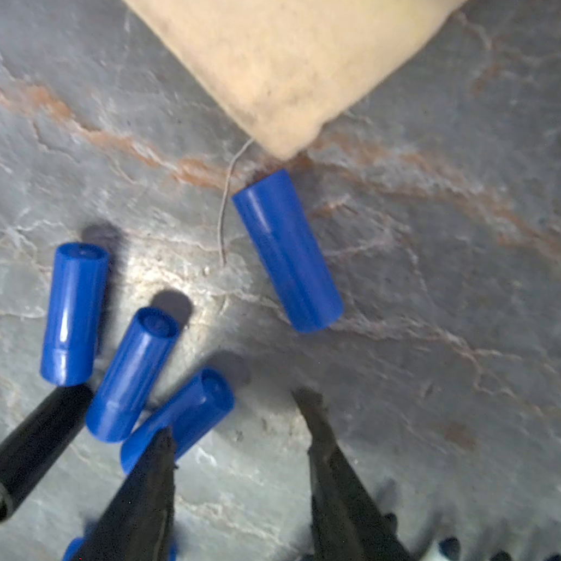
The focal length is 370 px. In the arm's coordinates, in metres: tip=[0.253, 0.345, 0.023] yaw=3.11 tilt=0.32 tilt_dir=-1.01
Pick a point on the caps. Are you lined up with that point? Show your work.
Caps: pixel (129, 371)
Where the gripper would land: (244, 417)
Error right in the picture ≈ -0.029 m
Error up in the picture ≈ 0.018 m
Picture right, in the arm's axes = (cos(yaw), sin(yaw)) = (cos(3.11), sin(3.11)) = (-1.000, 0.032)
Picture up, in the arm's axes = (-sin(yaw), cos(yaw)) = (-0.032, -1.000)
Move = error right × picture right + error up × picture up = -0.029 × (-1.000, 0.032) + 0.018 × (-0.032, -1.000) = (0.028, -0.019) m
Goal = tip + move = (0.253, 0.345) + (0.028, -0.019) = (0.281, 0.326) m
Length of the move = √(0.028² + (-0.019)²) = 0.034 m
Lined up (within 0.02 m)? 0.034 ≥ 0.02, so no
